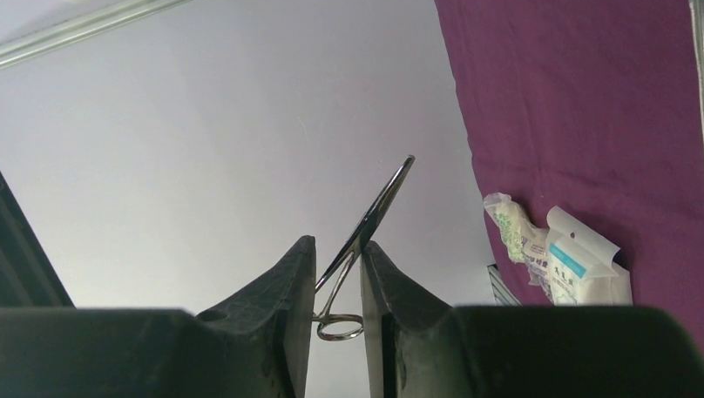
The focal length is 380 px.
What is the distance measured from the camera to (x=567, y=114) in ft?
1.21

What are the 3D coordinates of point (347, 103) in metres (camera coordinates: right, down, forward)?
(-0.010, -0.190, 0.751)

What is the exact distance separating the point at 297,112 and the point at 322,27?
0.17m

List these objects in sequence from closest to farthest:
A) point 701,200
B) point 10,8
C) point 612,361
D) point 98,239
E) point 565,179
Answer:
point 612,361 < point 701,200 < point 565,179 < point 10,8 < point 98,239

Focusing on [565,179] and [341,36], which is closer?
[565,179]

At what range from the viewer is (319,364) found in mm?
888

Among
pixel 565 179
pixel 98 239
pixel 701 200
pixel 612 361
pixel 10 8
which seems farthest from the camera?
pixel 98 239

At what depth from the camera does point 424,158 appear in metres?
0.79

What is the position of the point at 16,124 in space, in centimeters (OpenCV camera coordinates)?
(-67.8, -15.0, 73.9)

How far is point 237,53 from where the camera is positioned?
2.358ft

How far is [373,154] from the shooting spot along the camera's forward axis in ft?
2.56

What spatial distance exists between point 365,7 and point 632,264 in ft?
1.97

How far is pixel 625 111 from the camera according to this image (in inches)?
11.50

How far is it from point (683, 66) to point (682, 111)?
0.091ft

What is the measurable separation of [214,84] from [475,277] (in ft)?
2.29

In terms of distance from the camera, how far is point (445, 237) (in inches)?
32.99

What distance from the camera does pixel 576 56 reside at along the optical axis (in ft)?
1.08

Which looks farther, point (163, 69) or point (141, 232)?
point (141, 232)

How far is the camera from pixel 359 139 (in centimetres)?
77.2

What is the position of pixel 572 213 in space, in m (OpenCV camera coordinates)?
(0.242, 0.016, 0.414)

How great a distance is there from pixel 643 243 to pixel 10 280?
2.16 m

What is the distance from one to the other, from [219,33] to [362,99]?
301mm

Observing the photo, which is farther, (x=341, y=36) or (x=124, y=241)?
(x=124, y=241)
